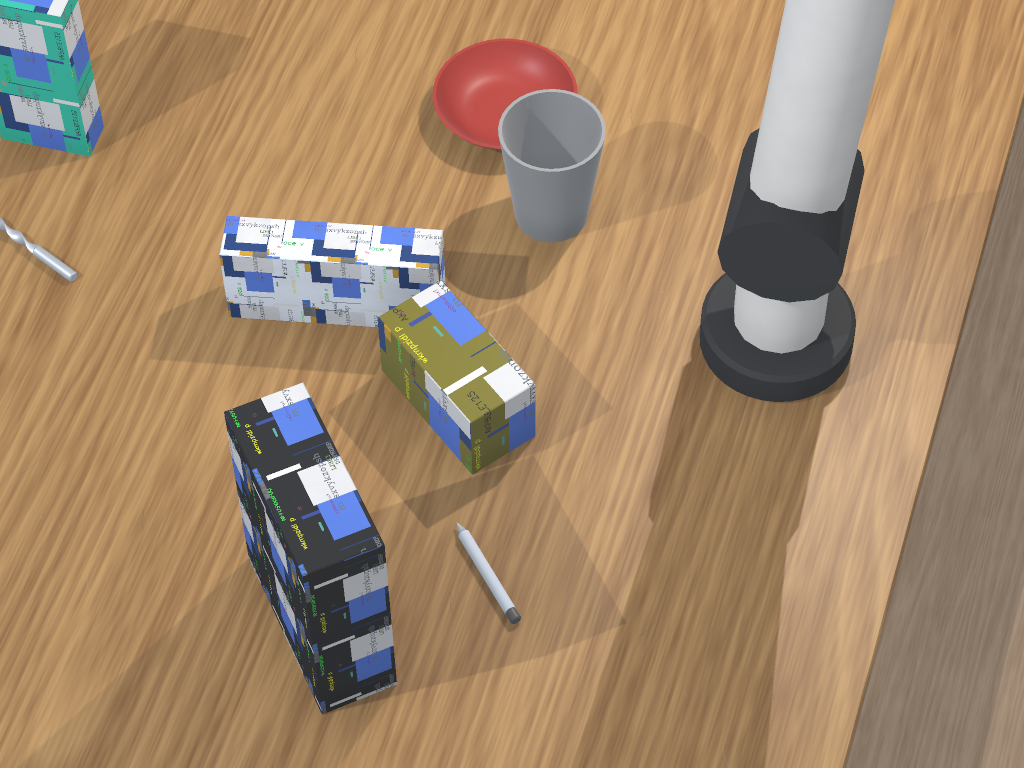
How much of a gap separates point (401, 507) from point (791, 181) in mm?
405

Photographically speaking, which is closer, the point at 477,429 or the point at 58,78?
the point at 477,429

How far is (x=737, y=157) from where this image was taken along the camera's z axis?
2337 mm

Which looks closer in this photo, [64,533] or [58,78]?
[64,533]

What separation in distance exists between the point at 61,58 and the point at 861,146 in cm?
68.2

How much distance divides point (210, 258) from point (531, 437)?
324mm

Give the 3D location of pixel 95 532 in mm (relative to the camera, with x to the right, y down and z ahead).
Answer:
(-325, 116, 2127)

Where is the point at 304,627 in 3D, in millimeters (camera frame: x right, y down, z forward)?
(-149, 174, 1952)

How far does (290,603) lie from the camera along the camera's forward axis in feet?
6.485

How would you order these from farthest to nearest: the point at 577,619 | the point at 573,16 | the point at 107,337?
the point at 573,16 > the point at 107,337 > the point at 577,619

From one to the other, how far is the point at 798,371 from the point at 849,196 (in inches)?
6.68

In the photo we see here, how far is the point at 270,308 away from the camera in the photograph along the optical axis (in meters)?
2.228

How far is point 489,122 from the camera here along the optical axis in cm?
235.6

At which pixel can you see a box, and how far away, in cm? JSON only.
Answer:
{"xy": [325, 269], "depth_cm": 217.8}

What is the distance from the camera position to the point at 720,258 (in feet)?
6.788

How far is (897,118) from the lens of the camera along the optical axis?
236.0 centimetres

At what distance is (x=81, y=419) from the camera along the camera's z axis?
2.188 metres

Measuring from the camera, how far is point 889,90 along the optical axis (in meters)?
2.378
